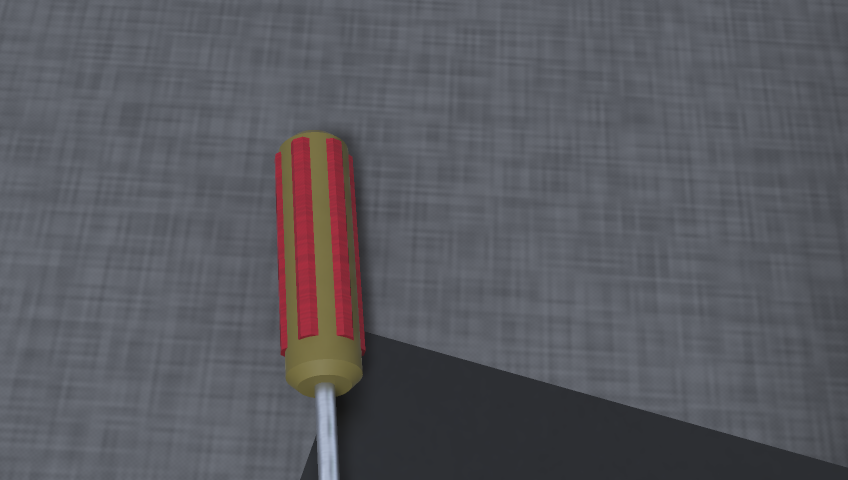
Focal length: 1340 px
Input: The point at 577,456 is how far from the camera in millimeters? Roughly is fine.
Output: 358 millimetres
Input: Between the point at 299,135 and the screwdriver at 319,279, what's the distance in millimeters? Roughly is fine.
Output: 48 millimetres
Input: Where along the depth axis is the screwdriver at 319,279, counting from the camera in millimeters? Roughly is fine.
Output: 358 millimetres
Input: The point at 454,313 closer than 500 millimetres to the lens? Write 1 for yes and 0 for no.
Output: 1
